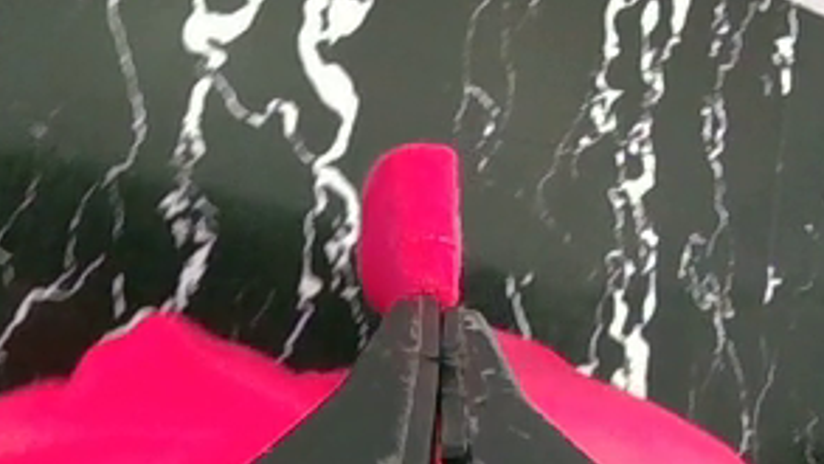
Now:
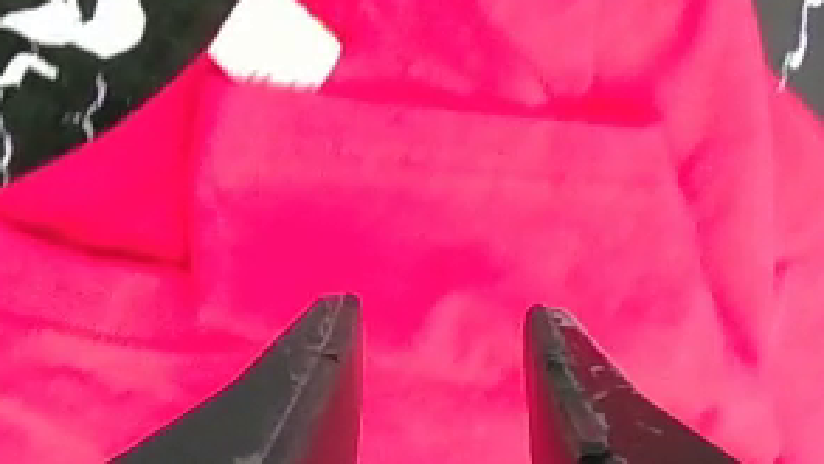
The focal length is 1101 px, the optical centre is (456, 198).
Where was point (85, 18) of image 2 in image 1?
out of view
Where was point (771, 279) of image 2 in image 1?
out of view
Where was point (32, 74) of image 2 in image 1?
out of view
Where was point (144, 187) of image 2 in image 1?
out of view
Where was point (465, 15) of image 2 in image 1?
out of view
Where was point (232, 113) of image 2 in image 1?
out of view
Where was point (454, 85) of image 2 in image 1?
out of view
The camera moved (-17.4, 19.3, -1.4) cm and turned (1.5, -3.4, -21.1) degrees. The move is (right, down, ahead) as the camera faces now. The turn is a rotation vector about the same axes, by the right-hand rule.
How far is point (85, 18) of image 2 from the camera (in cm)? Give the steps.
In image 1: out of view, so can't triangulate
Estimated depth: about 27.6 cm
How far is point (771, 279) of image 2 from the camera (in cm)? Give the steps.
In image 1: out of view, so can't triangulate
Estimated depth: about 36.4 cm
